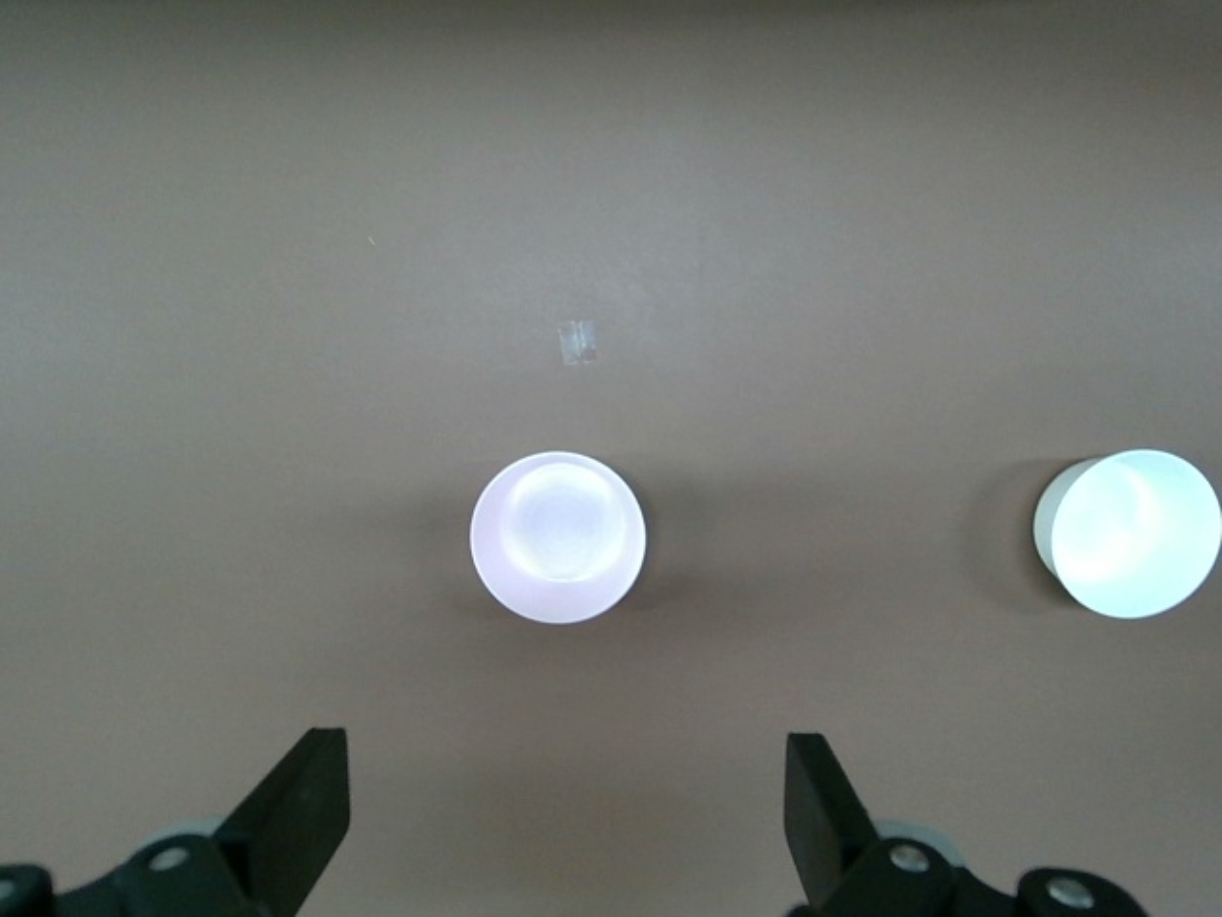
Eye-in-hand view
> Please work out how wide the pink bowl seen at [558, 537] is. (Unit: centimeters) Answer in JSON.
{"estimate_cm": 12.4}
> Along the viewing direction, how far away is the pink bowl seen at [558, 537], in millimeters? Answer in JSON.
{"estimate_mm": 548}
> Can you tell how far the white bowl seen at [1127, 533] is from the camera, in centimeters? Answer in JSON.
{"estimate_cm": 53.9}
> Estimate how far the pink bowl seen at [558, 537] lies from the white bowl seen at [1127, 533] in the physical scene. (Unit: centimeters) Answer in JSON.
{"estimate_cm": 41.8}
